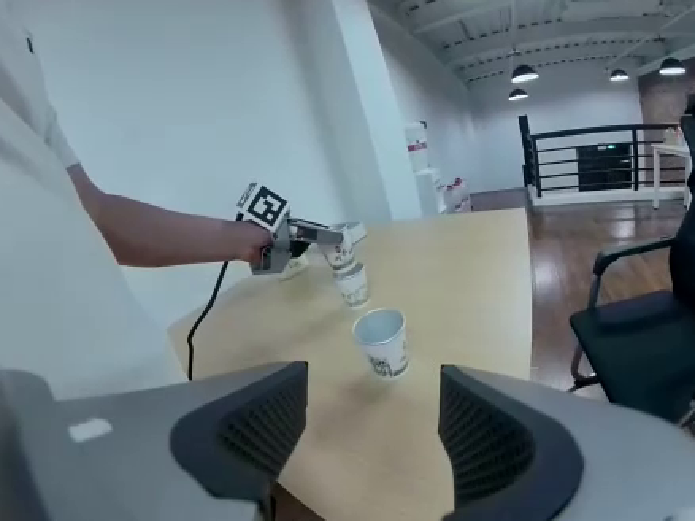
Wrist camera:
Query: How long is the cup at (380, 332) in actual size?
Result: Approximately 100 millimeters
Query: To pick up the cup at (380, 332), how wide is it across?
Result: Approximately 57 millimeters
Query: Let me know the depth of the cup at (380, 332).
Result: Approximately 350 millimeters
